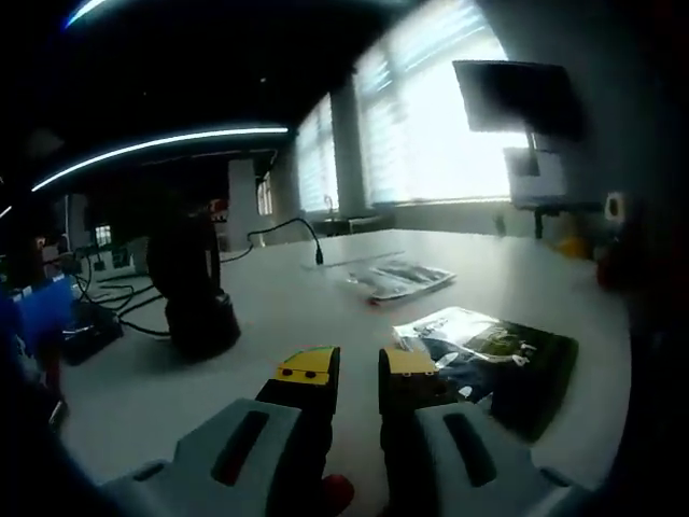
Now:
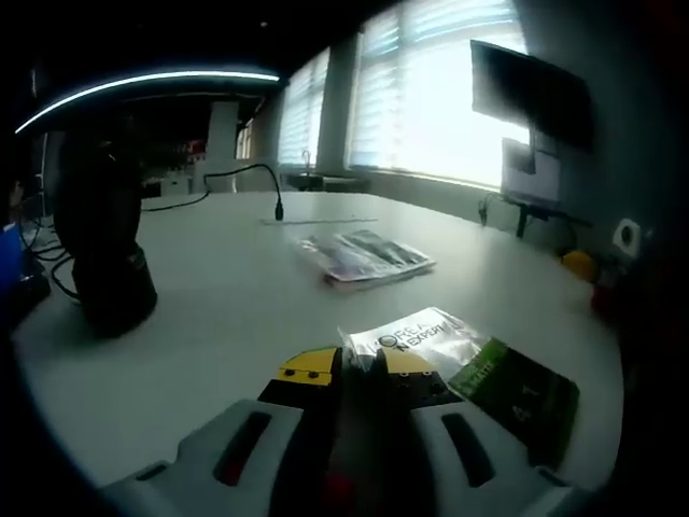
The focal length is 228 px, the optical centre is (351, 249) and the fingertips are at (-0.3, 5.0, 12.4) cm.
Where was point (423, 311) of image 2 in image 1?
[448, 310]
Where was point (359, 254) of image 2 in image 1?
[392, 279]
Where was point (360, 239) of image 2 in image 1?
[391, 268]
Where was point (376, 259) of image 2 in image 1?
[406, 281]
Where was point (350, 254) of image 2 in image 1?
[385, 280]
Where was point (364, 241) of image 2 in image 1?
[395, 269]
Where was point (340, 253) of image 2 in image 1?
[377, 281]
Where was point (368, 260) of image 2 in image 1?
[400, 282]
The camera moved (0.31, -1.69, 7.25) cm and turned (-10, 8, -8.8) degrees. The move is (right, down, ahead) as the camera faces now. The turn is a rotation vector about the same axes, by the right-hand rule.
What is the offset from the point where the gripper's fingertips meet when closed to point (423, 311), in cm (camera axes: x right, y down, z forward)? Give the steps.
Same point in image 1: (448, 310)
Lens distortion: too large to triangulate
Depth by eye ≈ 19.3 cm
Right of the camera ≈ 6.5 cm
Down from the camera ≈ 5.6 cm
From the fingertips = (right, down, depth) - fingertips = (6.5, 5.6, 19.3) - (-0.3, 5.0, 12.4) = (6.8, 0.6, 6.9) cm
Between the fingers? no
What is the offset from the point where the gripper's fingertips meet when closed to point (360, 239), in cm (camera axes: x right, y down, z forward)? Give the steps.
Same point in image 1: (391, 268)
Lens distortion: small
Without the rotation = (391, 268) rotated by (10, -8, 8.8) degrees = (359, 232)
Parallax in y = 232 - 239 = -7 px, too small to triangulate
Depth by eye ≈ 38.2 cm
Right of the camera = (x - centre x) × depth / focal length = (360 - 351) × 38.2 / 228 = 1.5 cm
Down from the camera = (y - centre y) × depth / focal length = (239 - 249) × 38.2 / 228 = -1.7 cm
From the fingertips = (right, down, depth) - fingertips = (1.5, -1.7, 38.2) - (-0.3, 5.0, 12.4) = (1.8, -6.7, 25.8) cm
Between the fingers? no
